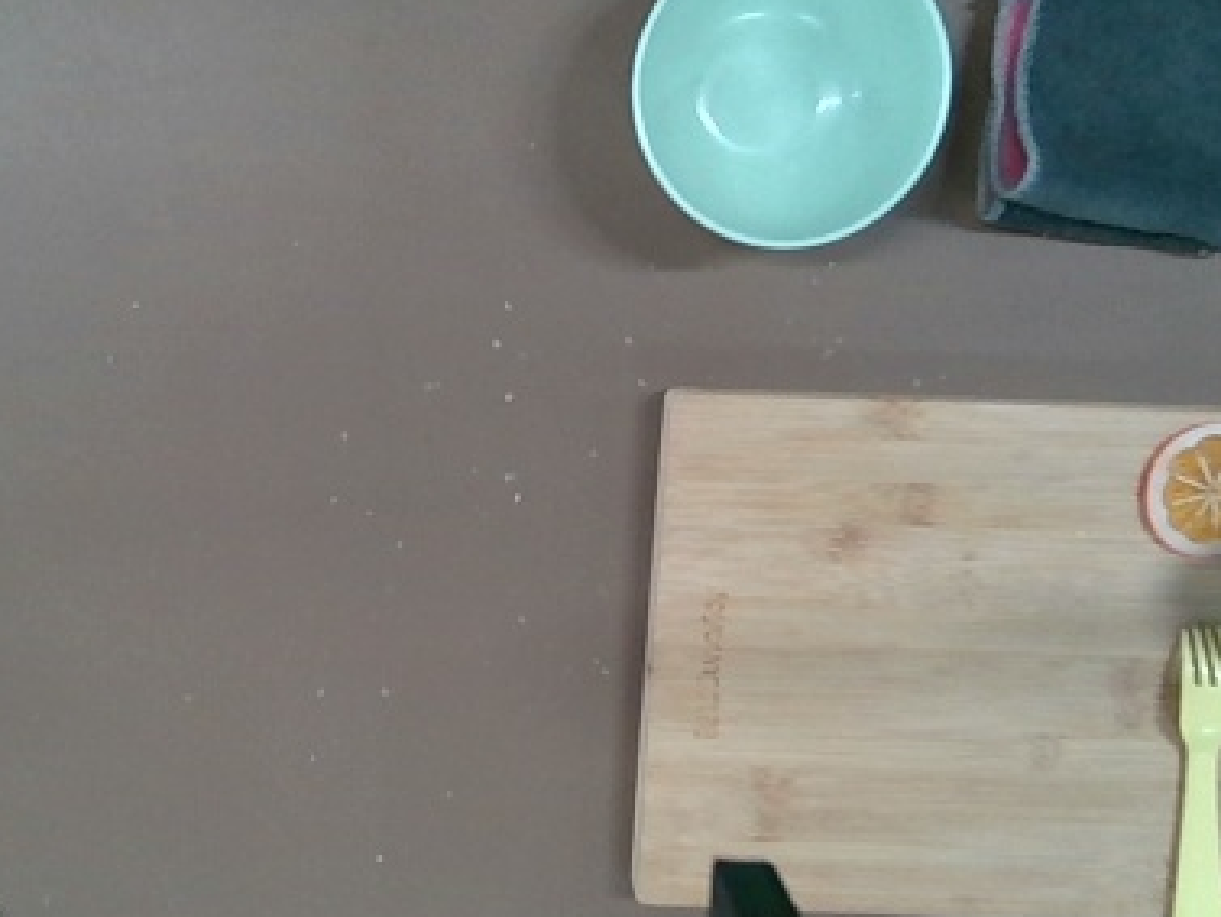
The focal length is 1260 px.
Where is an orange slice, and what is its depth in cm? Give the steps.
Pixel: (1216, 484)
Edge pixels: (1211, 422), (1211, 552)
Size in pixels = 552 - 422 = 130 px
True size ≈ 5.7 cm
Distance = focal length * true size / size in pixels = 1260 * 5.7 / 130 = 55.2 cm
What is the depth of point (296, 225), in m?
0.537
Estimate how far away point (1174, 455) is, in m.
0.530
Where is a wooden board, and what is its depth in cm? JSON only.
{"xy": [921, 607], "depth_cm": 54.7}
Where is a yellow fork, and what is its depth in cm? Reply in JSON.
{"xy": [1209, 685], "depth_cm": 54.1}
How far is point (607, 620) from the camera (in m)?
0.566
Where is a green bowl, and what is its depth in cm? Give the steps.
Pixel: (791, 85)
Edge pixels: (633, 85), (950, 85)
Size in pixels = 950 - 633 = 317 px
True size ≈ 11.9 cm
Distance = focal length * true size / size in pixels = 1260 * 11.9 / 317 = 47.3 cm
